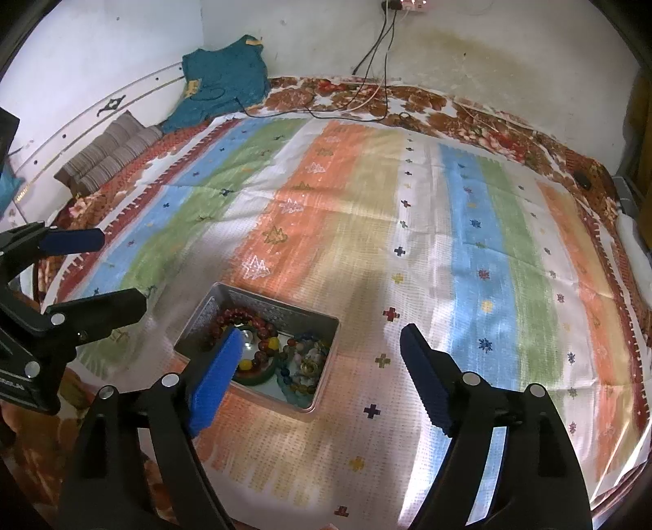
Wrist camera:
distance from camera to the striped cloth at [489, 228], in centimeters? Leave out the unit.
38.8

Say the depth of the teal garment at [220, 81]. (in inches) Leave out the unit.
29.0

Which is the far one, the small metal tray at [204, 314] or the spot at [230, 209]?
spot at [230, 209]

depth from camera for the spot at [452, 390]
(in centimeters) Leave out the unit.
6.7

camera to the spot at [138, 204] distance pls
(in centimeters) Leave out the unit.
43.5

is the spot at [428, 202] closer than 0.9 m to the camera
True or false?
True

